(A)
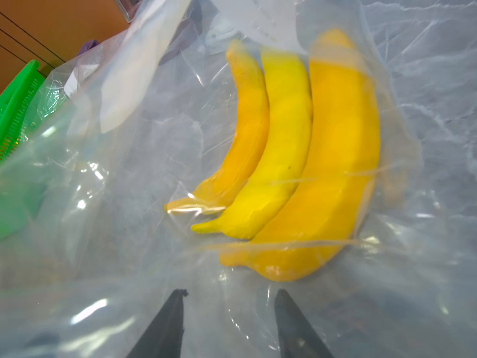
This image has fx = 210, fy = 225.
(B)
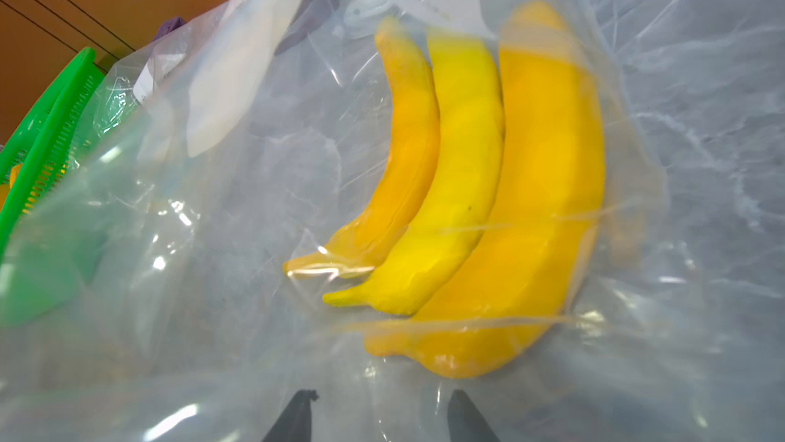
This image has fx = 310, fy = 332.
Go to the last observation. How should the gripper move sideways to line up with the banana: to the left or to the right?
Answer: right
